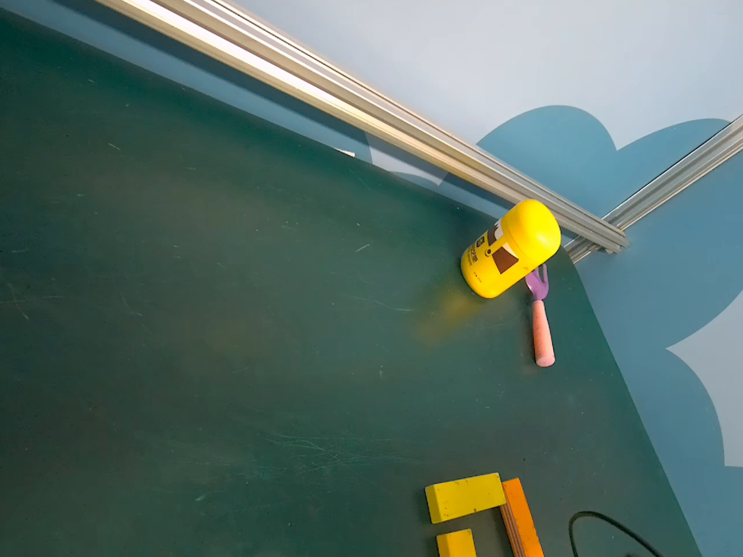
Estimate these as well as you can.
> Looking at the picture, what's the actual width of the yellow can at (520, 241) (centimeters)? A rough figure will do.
7 cm
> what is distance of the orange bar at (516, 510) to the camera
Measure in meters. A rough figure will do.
0.37 m
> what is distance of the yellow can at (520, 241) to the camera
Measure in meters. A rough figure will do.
0.43 m
